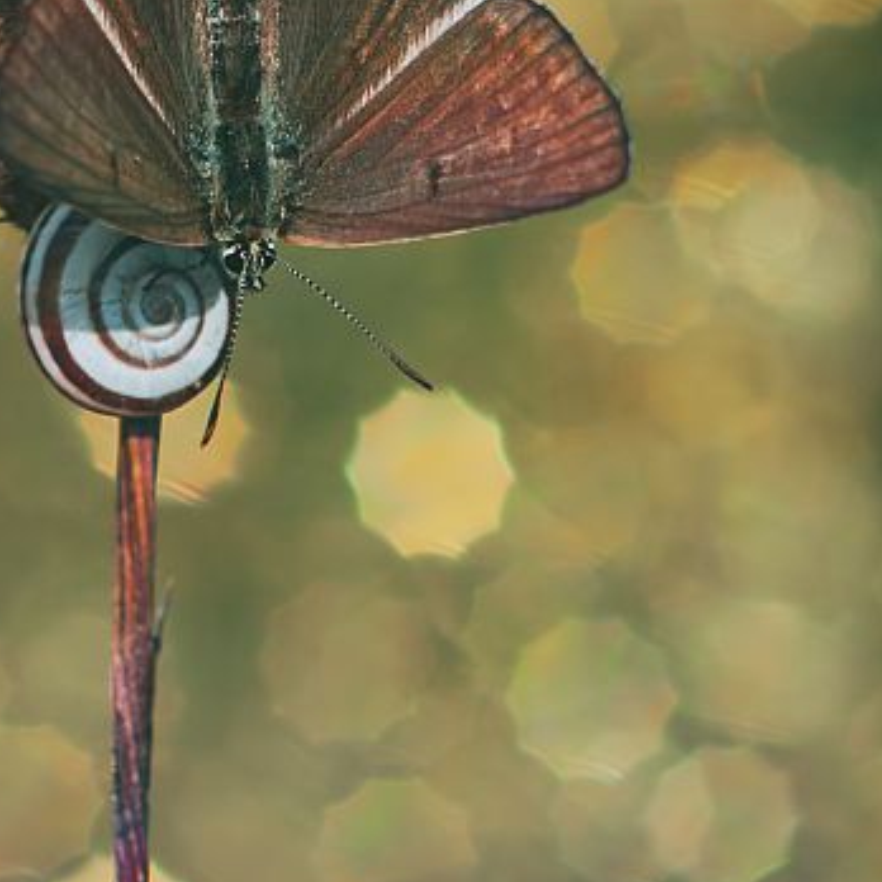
[request] What's the range from the camera to the snail shell? Give it in cm. Use a full sentence.
[reply] From the viewpoint of this photo, the snail shell is 11.3 centimeters away.
[request] I need the width of the snail shell. Give it in cm. Use a full sentence.
[reply] Measured across, the snail shell comes to 1.0 centimeters.
